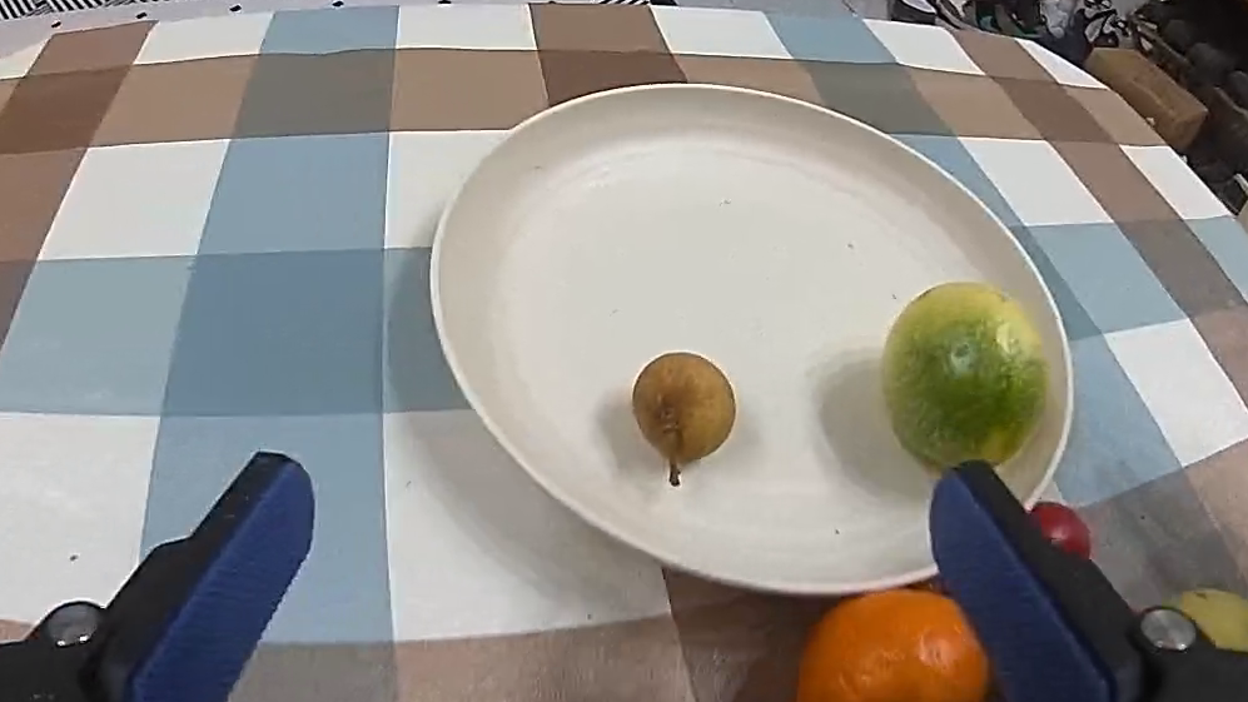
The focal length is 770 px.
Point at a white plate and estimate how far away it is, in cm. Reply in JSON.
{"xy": [717, 160], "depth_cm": 29.2}
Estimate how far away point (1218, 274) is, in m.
0.308
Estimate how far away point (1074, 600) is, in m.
0.071
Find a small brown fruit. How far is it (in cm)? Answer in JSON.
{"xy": [682, 404], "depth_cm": 18.4}
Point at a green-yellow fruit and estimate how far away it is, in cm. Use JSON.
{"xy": [964, 376], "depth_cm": 17.7}
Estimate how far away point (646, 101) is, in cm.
28.7
